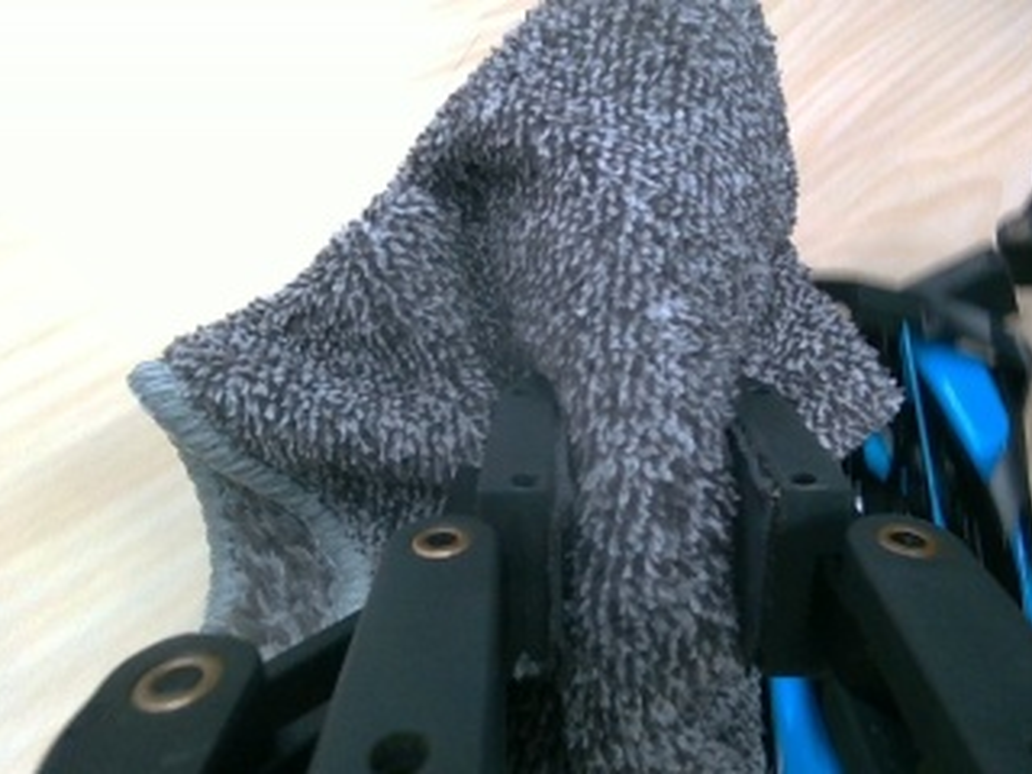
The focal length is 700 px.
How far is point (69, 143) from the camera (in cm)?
20.5
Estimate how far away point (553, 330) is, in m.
0.091
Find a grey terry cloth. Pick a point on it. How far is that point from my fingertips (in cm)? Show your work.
Where the fingertips would meet: pixel (627, 433), depth ≈ 11.4 cm
Grey terry cloth: pixel (595, 275), depth ≈ 8.8 cm
Forward = object depth - fingertip depth = 8.8 - 11.4 = -2.6 cm
Right of the fingertips ≈ -0.6 cm
Down from the fingertips ≈ -2.1 cm
Straight-line distance = √(forward² + right² + down²) = √((-2.6)² + (-0.6)² + (-2.1)²) = 3.4 cm
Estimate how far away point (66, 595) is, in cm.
13.9
